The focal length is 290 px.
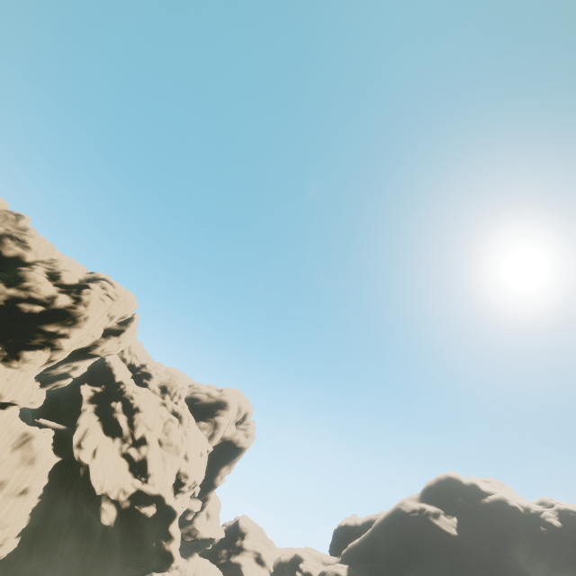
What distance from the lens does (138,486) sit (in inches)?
1614

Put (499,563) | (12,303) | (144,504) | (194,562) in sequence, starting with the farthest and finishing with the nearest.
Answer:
(194,562) → (499,563) → (144,504) → (12,303)

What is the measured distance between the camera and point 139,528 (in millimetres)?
37656

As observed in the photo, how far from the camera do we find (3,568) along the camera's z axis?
29984 mm

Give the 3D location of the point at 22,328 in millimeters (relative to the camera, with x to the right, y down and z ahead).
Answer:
(-30687, 4741, 33344)

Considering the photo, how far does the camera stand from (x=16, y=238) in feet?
132

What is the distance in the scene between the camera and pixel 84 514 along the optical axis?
37.4 m

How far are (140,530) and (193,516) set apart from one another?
51.2 metres

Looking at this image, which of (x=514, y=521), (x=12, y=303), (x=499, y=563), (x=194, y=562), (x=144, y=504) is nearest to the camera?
(x=12, y=303)

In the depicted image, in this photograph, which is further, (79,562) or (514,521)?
(514,521)

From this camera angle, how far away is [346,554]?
66250 mm

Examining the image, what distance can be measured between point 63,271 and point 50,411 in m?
26.4

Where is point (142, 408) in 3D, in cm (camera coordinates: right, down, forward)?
(-2620, 2165, 5191)

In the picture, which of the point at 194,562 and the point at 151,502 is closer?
the point at 151,502

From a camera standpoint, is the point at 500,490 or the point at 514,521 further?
the point at 500,490

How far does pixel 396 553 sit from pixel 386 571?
13.7 ft

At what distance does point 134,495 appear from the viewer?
4019cm

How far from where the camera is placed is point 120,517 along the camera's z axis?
123 feet

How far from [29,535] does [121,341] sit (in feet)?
79.3

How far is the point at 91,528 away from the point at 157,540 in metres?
8.55

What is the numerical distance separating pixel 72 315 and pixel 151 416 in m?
25.6

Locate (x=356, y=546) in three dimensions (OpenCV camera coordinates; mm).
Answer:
(15957, 59971, 66750)

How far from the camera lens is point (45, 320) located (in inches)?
1355
